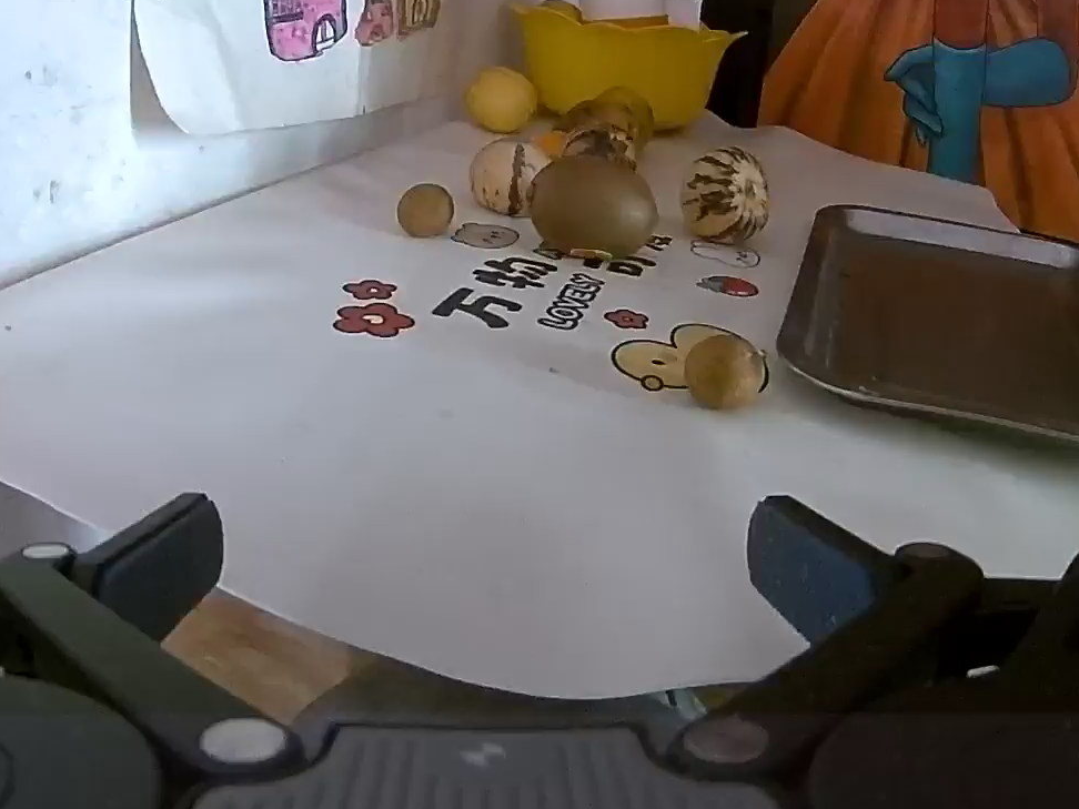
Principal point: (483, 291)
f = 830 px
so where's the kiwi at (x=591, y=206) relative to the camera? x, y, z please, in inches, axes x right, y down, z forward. 2.0, -1.8, 15.4
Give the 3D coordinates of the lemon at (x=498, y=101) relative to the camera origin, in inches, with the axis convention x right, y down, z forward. 0.5, -6.4, 25.8
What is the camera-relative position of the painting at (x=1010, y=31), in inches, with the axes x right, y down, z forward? 26.2, -13.4, 33.3
